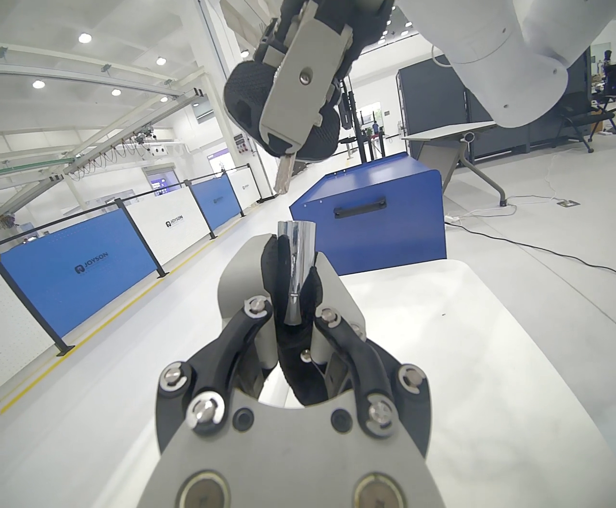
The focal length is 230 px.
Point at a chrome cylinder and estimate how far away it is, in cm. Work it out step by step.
Location: (300, 233)
Edges: (295, 325), (297, 221)
Size in pixels = √((297 − 295)² + (325 − 221)²) = 104 px
Real size ≈ 5.1 cm
Depth = focal length × real size / size in pixels = 230 × 5.1 / 104 = 11.3 cm
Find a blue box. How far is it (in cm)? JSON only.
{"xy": [377, 214], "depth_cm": 63.0}
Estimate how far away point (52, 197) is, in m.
4.179
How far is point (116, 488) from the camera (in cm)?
27.0
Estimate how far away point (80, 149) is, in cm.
479.2
